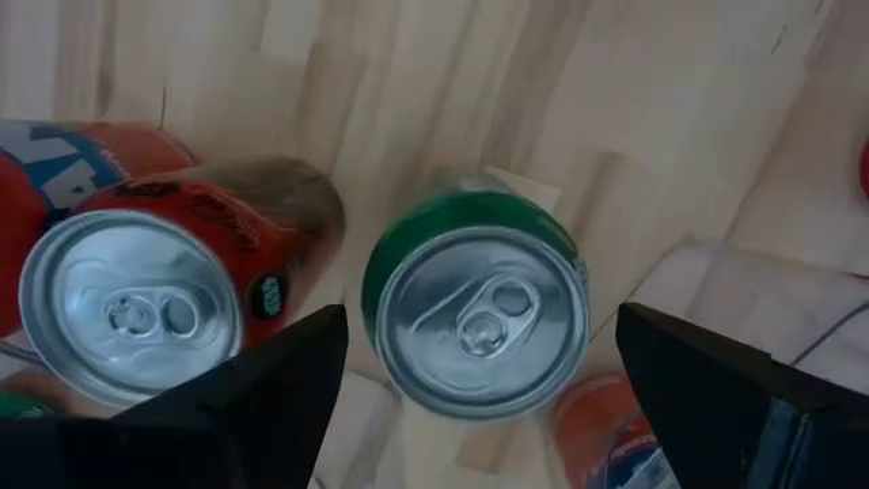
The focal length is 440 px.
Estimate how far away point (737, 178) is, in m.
0.226
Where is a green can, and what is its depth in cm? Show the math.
Pixel: (474, 311)
Endpoints: (467, 190), (481, 420)
Apparent size = √((481 − 467)² + (420 − 190)²) = 230 px
Physical size ≈ 6.1 cm
Distance = focal length × physical size ÷ apparent size = 440 × 6.1 ÷ 230 = 11.7 cm
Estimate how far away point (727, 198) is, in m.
0.229
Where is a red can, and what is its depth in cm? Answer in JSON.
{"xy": [150, 299], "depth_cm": 10.8}
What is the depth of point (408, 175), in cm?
22.3
